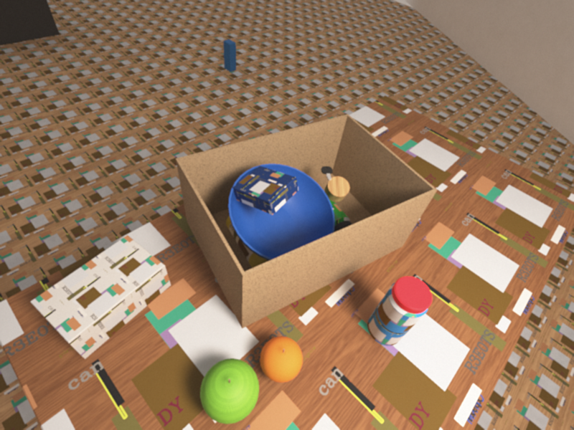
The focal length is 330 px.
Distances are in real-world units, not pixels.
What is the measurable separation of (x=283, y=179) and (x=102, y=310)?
34.1 cm

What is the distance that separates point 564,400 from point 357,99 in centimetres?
217.6

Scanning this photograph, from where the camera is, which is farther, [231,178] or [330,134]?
[330,134]

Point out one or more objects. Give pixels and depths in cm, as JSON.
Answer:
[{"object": "box", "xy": [265, 189], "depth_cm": 55.6}, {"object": "jar", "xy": [399, 310], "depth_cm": 48.3}, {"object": "bowl", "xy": [288, 222], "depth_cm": 65.0}]

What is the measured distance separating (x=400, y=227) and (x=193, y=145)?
167.6 centimetres

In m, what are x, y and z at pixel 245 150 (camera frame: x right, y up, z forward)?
(-0.080, 0.123, 0.637)

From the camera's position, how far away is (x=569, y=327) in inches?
58.12

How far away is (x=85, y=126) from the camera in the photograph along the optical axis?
6.709ft

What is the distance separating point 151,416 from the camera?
46.4 centimetres

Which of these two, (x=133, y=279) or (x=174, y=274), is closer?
(x=133, y=279)

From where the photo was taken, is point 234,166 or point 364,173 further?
point 364,173

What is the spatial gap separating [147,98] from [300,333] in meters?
2.257

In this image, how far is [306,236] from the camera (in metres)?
0.638

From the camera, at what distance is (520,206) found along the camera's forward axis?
84.6 centimetres

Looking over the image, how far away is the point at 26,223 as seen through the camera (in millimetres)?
1534

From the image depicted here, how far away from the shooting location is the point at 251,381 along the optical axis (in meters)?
0.449

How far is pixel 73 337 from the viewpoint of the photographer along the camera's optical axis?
1.508ft

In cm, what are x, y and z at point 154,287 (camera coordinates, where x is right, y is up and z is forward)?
(-22.2, -12.2, 55.9)
